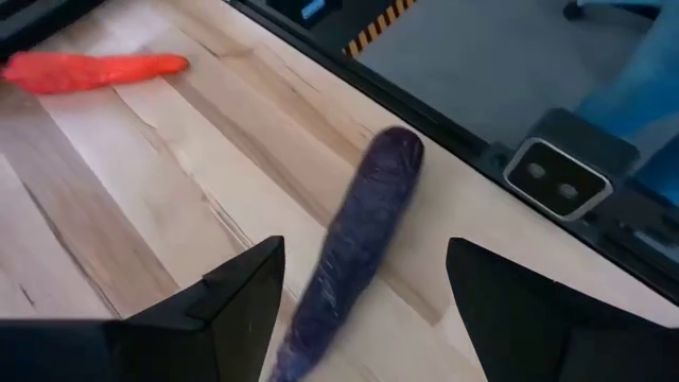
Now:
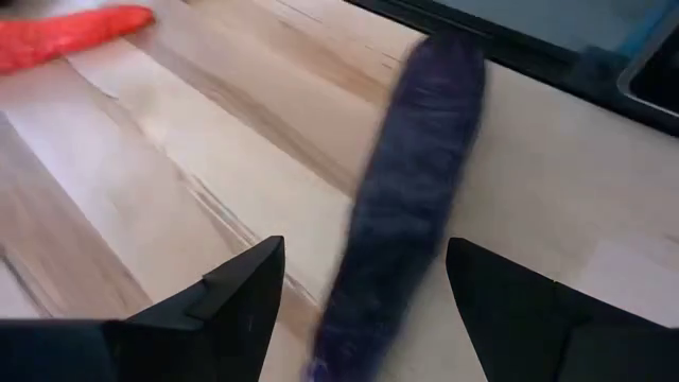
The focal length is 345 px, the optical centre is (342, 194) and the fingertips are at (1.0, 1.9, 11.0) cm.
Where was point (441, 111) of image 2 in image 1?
[387, 184]
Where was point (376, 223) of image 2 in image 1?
[339, 252]
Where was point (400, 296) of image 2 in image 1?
[347, 306]
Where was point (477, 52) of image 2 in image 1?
[415, 146]
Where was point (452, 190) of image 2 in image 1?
[387, 237]
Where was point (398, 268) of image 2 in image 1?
[349, 284]
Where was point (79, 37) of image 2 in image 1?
[126, 74]
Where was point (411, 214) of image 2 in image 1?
[360, 249]
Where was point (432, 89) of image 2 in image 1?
[383, 169]
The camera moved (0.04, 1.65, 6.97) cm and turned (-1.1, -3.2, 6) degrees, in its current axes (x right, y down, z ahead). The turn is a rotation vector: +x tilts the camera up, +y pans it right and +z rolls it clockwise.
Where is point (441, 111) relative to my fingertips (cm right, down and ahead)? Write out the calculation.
Same point in image 1: (387, 184)
Lens distortion: small
Without the rotation = (387, 184) rotated by (1.1, 3.2, -6) degrees = (405, 172)
Parallax in y = 172 - 111 = 61 px
Pixels from centre = 172 - 194 = -22 px
Depth = (focal length * move down - pixels from centre * move ahead) / parallax = (345 * 1.65 - (-22) * 6.97) / 61 = (569.25 - (-153.34)) / 61 = 722.59 / 61 = 11.8 cm
Right of the camera = (x - centre x) * depth / focal length = (441 - 342) * 11.8 / 345 = 3.4 cm
Down from the camera = (y - centre y) * depth / focal length = (111 - 194) * 11.8 / 345 = -2.8 cm
Offset = (right, down, depth) - fingertips = (3.4, -2.8, 11.8) - (1.0, 1.9, 11.0) = (2.4, -4.7, 0.8) cm
Between the fingers? no
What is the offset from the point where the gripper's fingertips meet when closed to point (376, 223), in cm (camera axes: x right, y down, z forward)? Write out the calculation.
Same point in image 1: (339, 252)
Lens distortion: small
Without the rotation = (339, 252) rotated by (1.1, 3.2, -6) degrees = (364, 244)
Parallax in y = 244 - 223 = 21 px
Pixels from centre = 244 - 194 = 50 px
Depth = (focal length * move down - pixels from centre * move ahead) / parallax = (345 * 1.65 - 50 * 6.97) / 21 = (569.25 - 348.5) / 21 = 220.75 / 21 = 10.5 cm
Right of the camera = (x - centre x) * depth / focal length = (376 - 342) * 10.5 / 345 = 1.0 cm
Down from the camera = (y - centre y) * depth / focal length = (223 - 194) * 10.5 / 345 = 0.9 cm
Offset = (right, down, depth) - fingertips = (1.0, 0.9, 10.5) - (1.0, 1.9, 11.0) = (0.0, -1.0, -0.5) cm
Between the fingers? maybe
